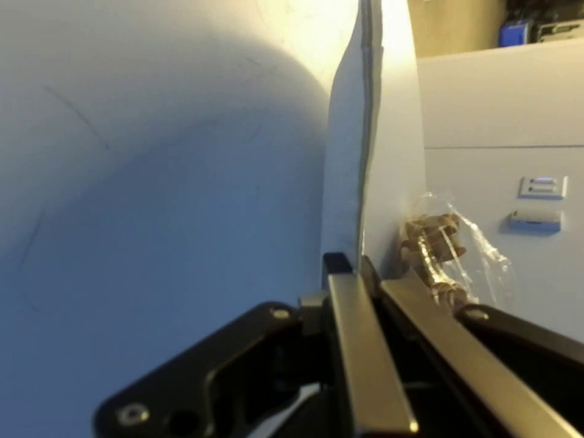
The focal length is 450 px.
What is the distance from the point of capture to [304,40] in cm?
27.1

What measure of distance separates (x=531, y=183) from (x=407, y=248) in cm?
105.2

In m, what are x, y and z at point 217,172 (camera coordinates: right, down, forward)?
(-0.036, -0.022, 0.214)

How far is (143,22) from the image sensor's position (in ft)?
0.56

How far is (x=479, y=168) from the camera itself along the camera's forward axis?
1.45 m

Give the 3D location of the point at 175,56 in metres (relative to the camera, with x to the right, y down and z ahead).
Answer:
(-0.049, -0.068, 0.185)

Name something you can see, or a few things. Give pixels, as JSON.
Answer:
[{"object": "plate", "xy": [347, 158]}]

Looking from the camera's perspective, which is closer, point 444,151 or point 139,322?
point 139,322

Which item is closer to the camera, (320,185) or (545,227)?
(320,185)

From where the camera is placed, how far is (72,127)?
0.488 ft

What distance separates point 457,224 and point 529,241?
0.82 metres

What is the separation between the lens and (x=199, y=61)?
0.20m

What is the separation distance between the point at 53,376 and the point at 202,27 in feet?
0.50

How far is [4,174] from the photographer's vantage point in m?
0.13

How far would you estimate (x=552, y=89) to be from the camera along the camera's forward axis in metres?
1.60

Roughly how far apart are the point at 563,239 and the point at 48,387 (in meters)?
1.20

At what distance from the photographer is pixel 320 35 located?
0.29 meters

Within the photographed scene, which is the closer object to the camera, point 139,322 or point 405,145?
point 139,322
